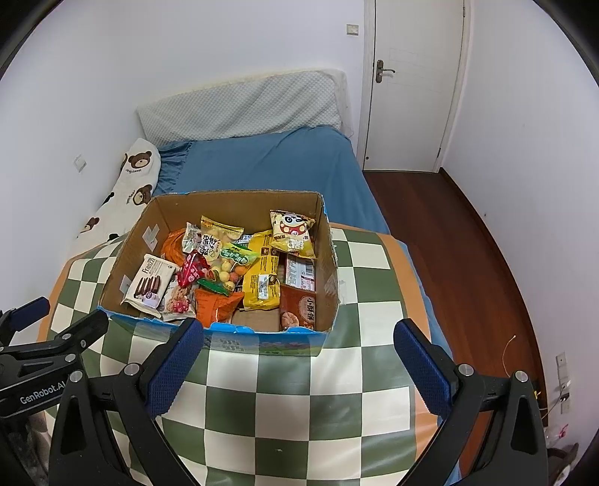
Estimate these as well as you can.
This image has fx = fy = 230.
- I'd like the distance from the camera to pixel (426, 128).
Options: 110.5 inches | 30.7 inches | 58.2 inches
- 58.2 inches
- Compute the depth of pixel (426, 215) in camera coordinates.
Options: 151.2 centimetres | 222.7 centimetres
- 151.2 centimetres
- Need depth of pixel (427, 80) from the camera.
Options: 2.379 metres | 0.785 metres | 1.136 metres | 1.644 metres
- 1.136 metres
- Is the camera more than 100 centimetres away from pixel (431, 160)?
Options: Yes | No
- Yes
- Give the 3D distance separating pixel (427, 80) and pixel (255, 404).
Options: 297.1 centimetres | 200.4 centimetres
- 200.4 centimetres
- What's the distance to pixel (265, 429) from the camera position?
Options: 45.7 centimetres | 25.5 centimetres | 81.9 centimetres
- 25.5 centimetres
